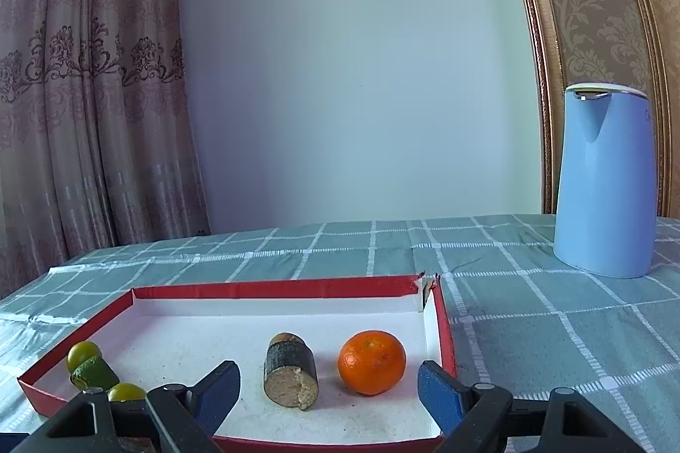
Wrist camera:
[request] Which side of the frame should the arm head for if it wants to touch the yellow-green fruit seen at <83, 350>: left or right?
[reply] Left.
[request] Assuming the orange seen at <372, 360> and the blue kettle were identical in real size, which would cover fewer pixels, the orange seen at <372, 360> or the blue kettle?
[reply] The blue kettle.
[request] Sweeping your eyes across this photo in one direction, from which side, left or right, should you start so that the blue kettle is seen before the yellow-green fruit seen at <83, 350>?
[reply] Right.
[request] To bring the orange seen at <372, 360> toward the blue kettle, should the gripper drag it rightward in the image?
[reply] Yes.
